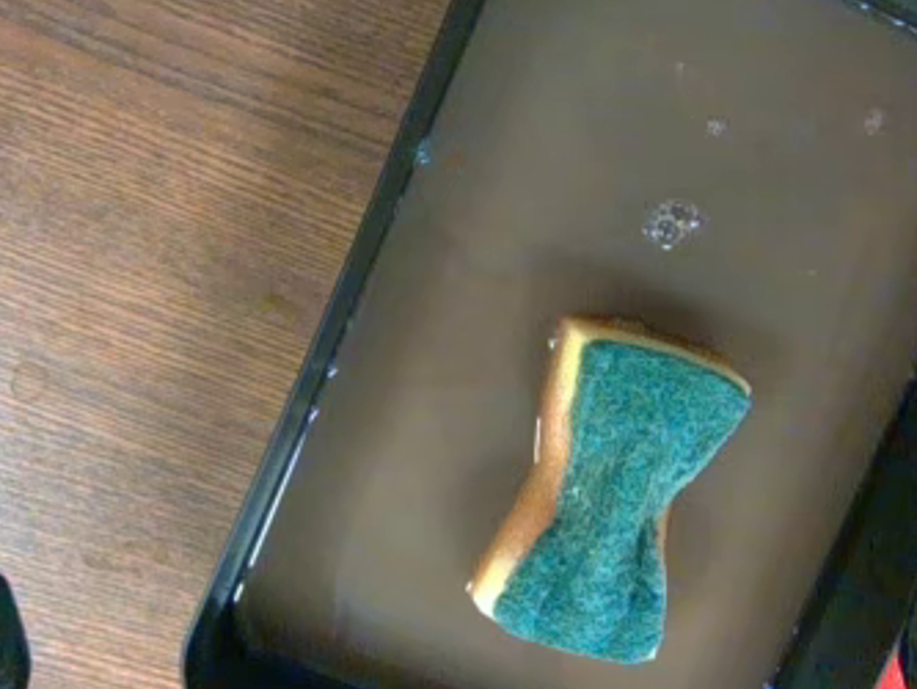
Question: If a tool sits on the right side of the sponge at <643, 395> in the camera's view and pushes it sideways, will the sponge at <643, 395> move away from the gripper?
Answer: no

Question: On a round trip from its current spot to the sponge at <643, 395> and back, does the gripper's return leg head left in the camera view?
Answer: yes

